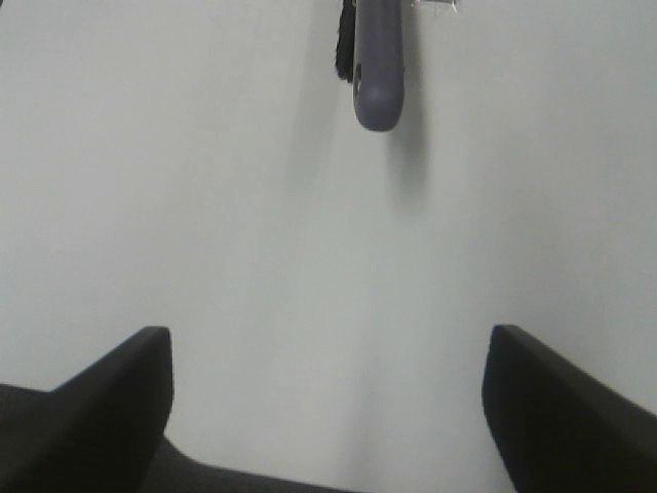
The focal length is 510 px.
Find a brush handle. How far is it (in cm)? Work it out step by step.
Location: (380, 45)
Endpoints: (354, 65), (402, 65)
Apparent size = 402 - 354 = 48 px
Physical size: about 2.6 cm
Distance from the camera = focal length * physical size / apparent size = 510 * 2.6 / 48 = 27.6 cm
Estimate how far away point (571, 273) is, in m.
0.371
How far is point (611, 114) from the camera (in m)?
0.432
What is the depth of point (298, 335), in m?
0.343
